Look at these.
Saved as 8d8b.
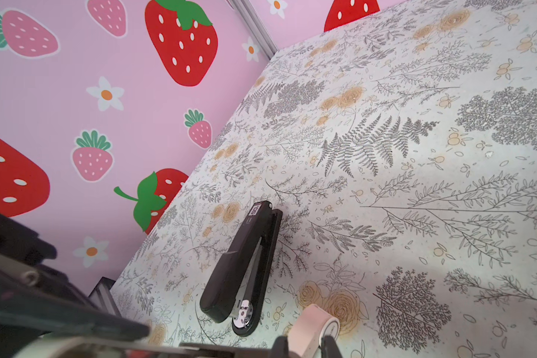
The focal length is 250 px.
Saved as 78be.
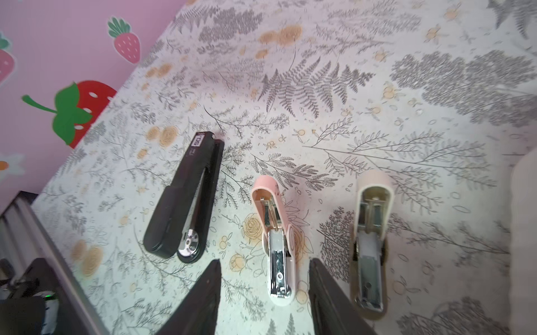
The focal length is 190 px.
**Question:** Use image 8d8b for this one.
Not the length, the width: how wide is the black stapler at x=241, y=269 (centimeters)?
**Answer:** 6.0 cm

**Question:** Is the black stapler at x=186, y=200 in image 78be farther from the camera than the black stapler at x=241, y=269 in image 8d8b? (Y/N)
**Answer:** N

